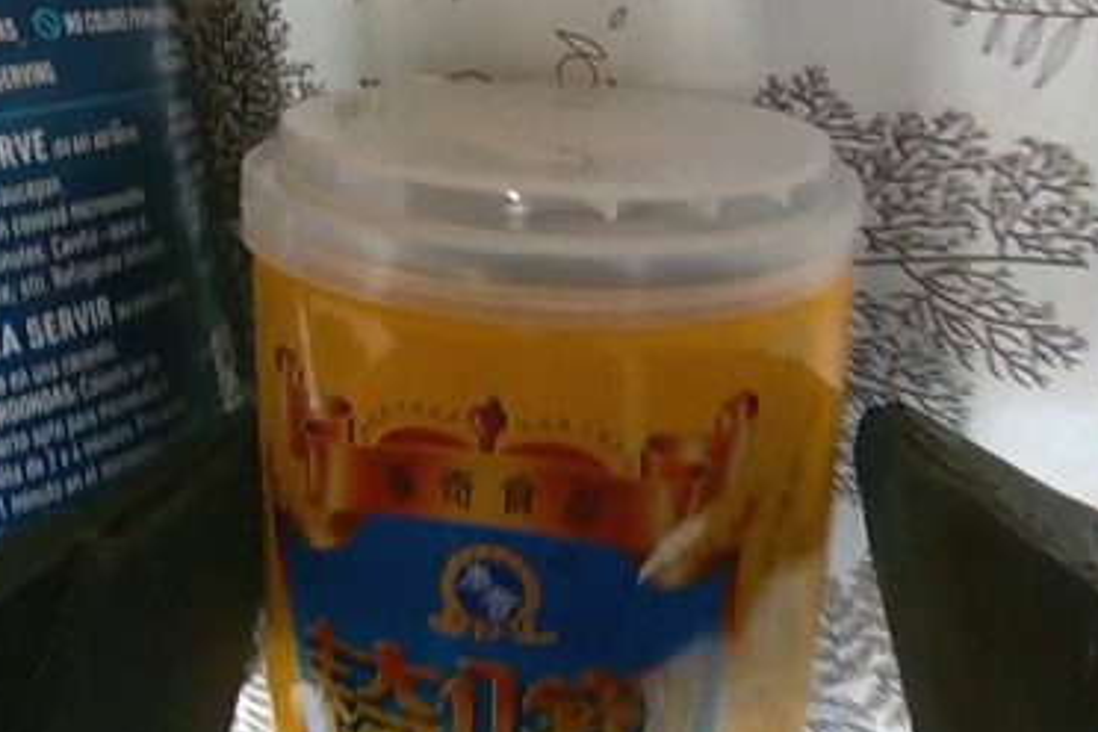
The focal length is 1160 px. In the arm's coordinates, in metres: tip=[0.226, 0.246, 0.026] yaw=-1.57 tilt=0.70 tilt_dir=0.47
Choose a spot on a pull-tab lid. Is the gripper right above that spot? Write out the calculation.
Pull-tab lid: pixel (500, 202)
Going straight down, the gripper lands at: (574, 435)
Offset right in the image ≈ 0.009 m, ignoring height (the point only appears left of the landing spot because of the viewpoint)
Offset up in the image ≈ 0.038 m
Image right, in the arm's axes = (cos(yaw), sin(yaw)) = (cos(-1.57), sin(-1.57)) = (0.001, -1.000)
Image up, in the arm's axes = (-sin(yaw), cos(yaw)) = (1.000, 0.001)
Move = offset right · image right + offset up · image up = 0.009 · (0.001, -1.000) + 0.038 · (1.000, 0.001) = (0.038, -0.009) m
Target = tip + move = (0.226, 0.246) + (0.038, -0.009) = (0.264, 0.237) m
Distance to move = √(0.038² + (-0.009)²) = 0.039 m
Lined up (within 0.02 m)? 0.039 ≥ 0.02, so no
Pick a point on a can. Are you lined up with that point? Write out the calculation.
Can: pixel (553, 308)
Going straight down, the gripper lands at: (574, 435)
Offset right in the image ≈ 0.015 m
Offset up in the image ≈ 0.029 m
Image right, in the arm's axes = (cos(yaw), sin(yaw)) = (cos(-1.57), sin(-1.57)) = (0.001, -1.000)
Image up, in the arm's axes = (-sin(yaw), cos(yaw)) = (1.000, 0.001)
Move = offset right · image right + offset up · image up = 0.015 · (0.001, -1.000) + 0.029 · (1.000, 0.001) = (0.029, -0.015) m
Target = tip + move = (0.226, 0.246) + (0.029, -0.015) = (0.255, 0.231) m
Distance to move = √(0.029² + (-0.015)²) = 0.033 m
Lined up (within 0.02 m)? 0.033 ≥ 0.02, so no
